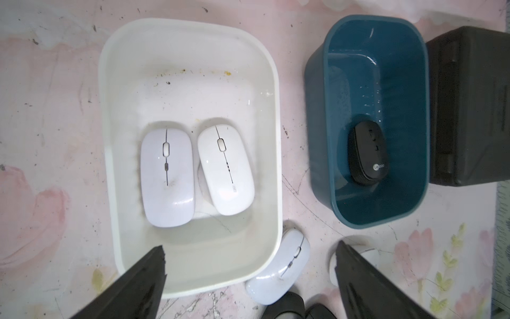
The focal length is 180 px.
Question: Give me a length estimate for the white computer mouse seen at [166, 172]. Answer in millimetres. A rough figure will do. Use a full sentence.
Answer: Tip to tip, the white computer mouse seen at [166, 172] measures about 110 mm.

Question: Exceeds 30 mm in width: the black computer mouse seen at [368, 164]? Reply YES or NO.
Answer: YES

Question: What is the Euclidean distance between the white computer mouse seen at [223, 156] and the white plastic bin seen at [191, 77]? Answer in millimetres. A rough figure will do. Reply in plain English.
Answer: Straight-line distance, the white computer mouse seen at [223, 156] to the white plastic bin seen at [191, 77]: 103 mm.

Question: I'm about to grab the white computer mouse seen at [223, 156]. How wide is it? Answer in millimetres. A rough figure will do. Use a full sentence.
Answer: A grasp on the white computer mouse seen at [223, 156] requires a jaw opening of about 55 mm.

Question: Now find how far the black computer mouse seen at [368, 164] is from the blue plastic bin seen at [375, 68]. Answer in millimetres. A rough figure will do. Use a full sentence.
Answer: In the real scene, the blue plastic bin seen at [375, 68] and the black computer mouse seen at [368, 164] are separated by 148 mm, point to point.

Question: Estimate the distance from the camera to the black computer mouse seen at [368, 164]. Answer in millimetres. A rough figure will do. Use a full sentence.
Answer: From the look of it, the black computer mouse seen at [368, 164] is 268 mm from the camera.

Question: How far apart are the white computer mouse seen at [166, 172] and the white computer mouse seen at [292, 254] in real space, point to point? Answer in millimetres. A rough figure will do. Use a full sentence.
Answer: The white computer mouse seen at [166, 172] and the white computer mouse seen at [292, 254] sit about 198 mm from each other.

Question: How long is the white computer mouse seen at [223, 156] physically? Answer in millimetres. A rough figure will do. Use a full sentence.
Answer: The maximum extent of the white computer mouse seen at [223, 156] is roughly 107 mm.

